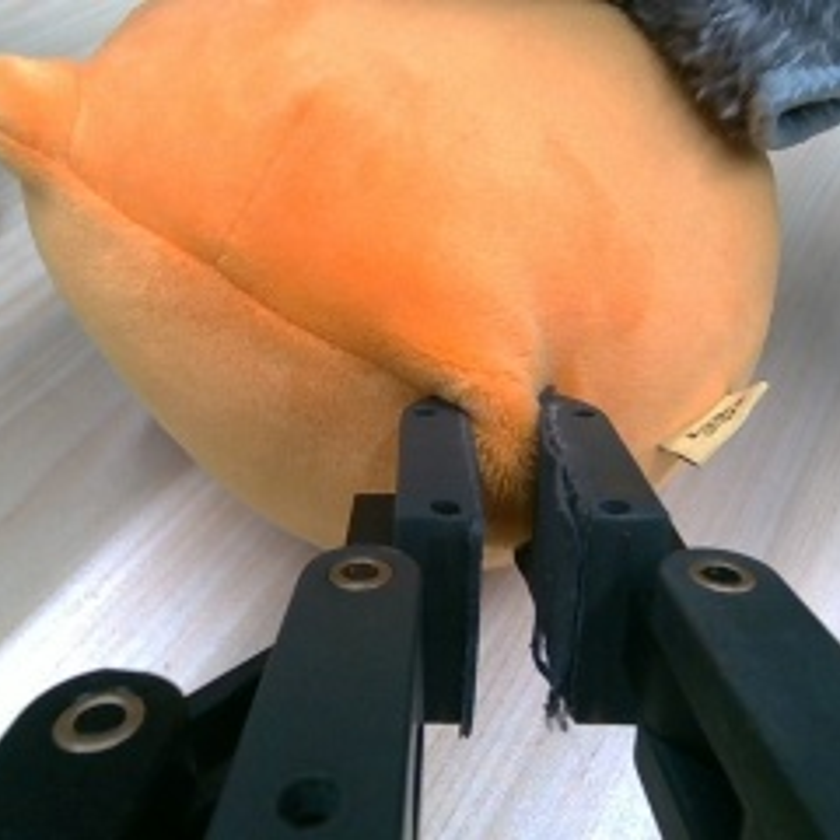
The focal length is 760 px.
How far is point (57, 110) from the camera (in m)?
0.098
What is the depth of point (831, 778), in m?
0.049
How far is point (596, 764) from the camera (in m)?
0.149
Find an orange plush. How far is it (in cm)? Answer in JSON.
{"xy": [386, 201], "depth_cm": 9.4}
